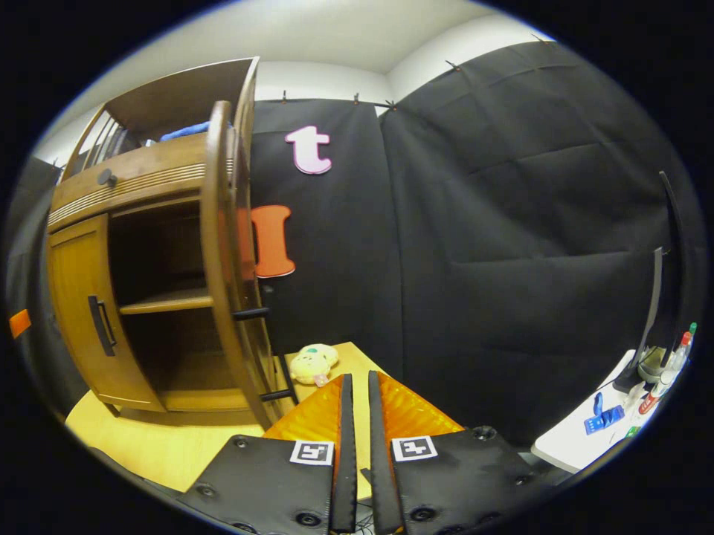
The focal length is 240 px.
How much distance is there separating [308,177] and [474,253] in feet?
3.009

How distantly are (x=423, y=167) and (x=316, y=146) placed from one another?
2.021ft

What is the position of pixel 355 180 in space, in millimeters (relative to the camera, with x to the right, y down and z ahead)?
(-8, -551, 1255)

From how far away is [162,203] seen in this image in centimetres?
36.6

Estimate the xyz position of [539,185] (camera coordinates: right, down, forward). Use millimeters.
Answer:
(642, -331, 607)

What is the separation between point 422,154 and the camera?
113.9 centimetres

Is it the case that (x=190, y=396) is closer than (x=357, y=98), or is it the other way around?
(x=190, y=396)

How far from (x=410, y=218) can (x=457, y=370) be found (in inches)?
35.46

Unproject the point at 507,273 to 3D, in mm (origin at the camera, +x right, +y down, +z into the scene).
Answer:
(561, 23, 761)

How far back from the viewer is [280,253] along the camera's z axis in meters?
1.073

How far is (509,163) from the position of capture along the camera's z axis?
70.0 cm

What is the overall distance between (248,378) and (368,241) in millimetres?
1137

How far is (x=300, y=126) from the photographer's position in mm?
1171

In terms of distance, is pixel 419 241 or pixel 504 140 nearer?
pixel 504 140

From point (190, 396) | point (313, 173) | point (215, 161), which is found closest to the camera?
point (215, 161)

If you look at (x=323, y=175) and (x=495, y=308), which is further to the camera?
(x=323, y=175)

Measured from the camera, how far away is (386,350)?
1.253m

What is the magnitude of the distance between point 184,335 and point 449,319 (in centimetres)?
112.9

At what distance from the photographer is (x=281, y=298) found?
3.553 feet

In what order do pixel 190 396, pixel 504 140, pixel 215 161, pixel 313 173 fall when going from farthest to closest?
pixel 313 173 → pixel 504 140 → pixel 190 396 → pixel 215 161

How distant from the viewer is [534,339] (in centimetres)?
63.9

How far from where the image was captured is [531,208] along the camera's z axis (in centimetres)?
65.7

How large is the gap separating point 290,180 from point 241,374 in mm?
1171
